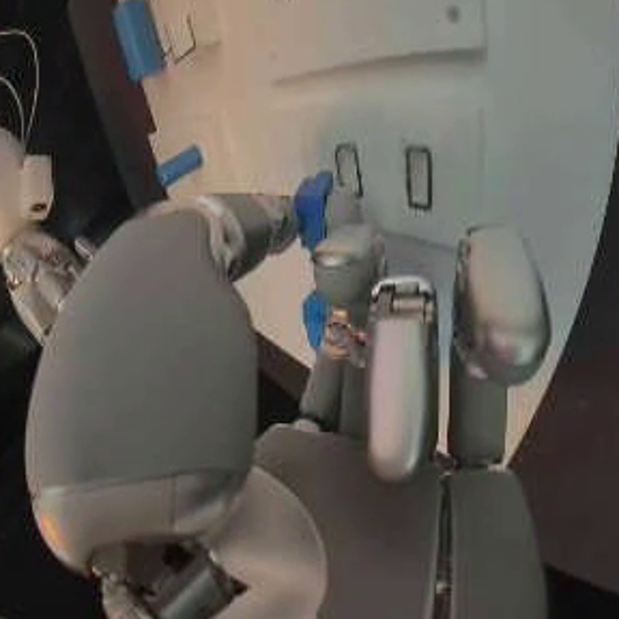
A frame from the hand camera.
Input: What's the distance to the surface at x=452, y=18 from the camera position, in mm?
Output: 72 mm
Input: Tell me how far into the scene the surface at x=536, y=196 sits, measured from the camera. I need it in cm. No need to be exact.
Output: 9 cm
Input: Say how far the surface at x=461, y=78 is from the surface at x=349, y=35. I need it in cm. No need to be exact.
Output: 5 cm
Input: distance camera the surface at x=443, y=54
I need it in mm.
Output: 86 mm
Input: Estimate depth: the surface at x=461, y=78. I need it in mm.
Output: 87 mm
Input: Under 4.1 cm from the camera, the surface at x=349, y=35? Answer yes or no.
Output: no
